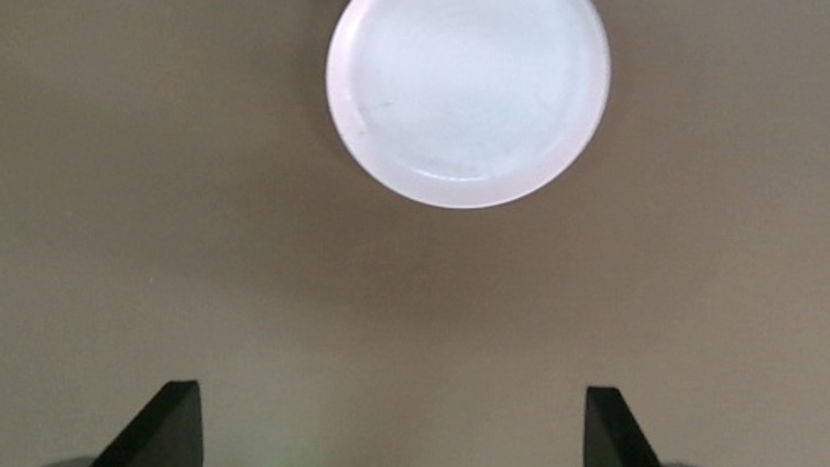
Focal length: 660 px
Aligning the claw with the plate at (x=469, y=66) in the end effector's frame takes 1 inch right and 4 inches up.
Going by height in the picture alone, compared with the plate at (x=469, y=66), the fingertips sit lower.
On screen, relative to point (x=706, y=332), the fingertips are lower.
